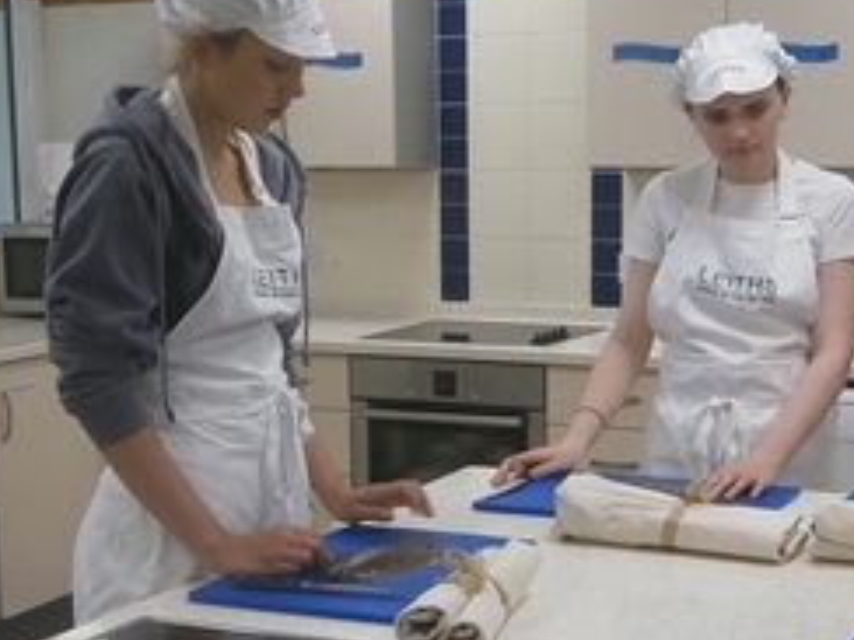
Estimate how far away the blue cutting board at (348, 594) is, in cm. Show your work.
Edge pixels: (189, 598), (508, 542)
True size: about 35.7 cm
Size in pixels = sqrt((508 - 189)^2 + (598 - 542)^2) = 324 px
Focal length: about 1770 px
Distance from the camera = focal length * true size / size in pixels = 1770 * 35.7 / 324 = 195.0 cm
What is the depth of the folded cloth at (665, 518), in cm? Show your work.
Edge pixels: (555, 501), (808, 535)
True size: about 31.3 cm
Size in pixels = sqrt((808 - 555)^2 + (535 - 501)^2) = 255 px
Distance from the camera = focal length * true size / size in pixels = 1770 * 31.3 / 255 = 217.3 cm
